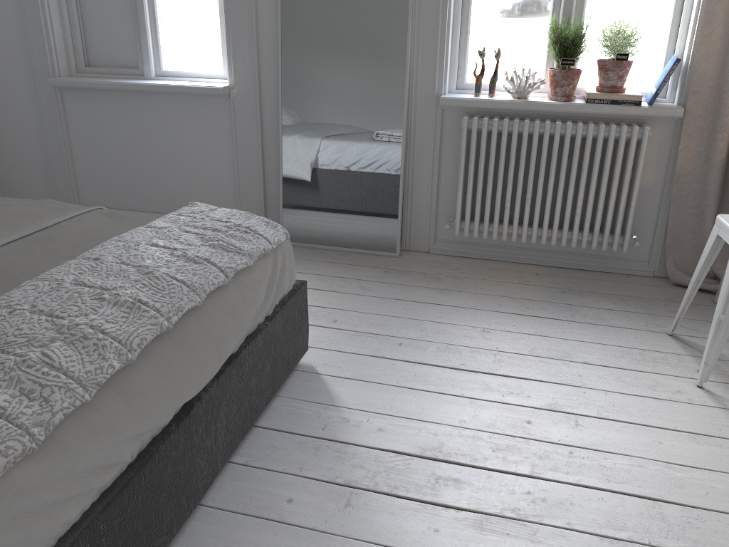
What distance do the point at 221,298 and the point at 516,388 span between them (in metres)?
1.10

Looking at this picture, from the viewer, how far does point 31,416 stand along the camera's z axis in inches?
41.5

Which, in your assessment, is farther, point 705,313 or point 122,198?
point 122,198

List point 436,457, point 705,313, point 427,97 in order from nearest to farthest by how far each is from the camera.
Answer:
point 436,457 → point 705,313 → point 427,97

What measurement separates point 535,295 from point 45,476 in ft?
7.45

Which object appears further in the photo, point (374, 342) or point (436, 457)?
point (374, 342)

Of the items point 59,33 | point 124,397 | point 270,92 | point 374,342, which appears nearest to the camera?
point 124,397

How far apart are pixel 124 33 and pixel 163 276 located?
2.62 metres

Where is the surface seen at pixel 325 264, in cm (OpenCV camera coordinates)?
(-20, -3, 321)

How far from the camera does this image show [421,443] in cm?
189

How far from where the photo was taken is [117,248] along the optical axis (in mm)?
1662

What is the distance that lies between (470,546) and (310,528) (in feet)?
1.31

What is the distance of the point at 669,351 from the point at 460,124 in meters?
1.43

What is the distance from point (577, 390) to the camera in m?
2.17

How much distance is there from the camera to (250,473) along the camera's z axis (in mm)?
1758

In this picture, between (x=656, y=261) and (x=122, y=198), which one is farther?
(x=122, y=198)

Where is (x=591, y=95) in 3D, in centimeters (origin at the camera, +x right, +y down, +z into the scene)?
(103, -79, 285)

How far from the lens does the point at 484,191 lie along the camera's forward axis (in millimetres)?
3224

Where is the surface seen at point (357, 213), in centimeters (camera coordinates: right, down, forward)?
(-4, -31, 333)

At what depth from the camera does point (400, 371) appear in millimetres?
2271

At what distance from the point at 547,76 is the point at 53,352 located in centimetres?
260

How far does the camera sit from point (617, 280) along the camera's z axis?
3.07m

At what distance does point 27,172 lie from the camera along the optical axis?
3.93m
